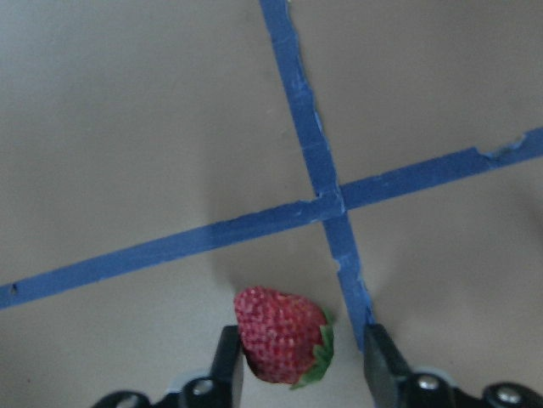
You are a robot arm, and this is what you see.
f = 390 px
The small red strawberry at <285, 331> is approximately 3.3 cm in width.
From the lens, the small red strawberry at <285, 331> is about 13.4 cm away.
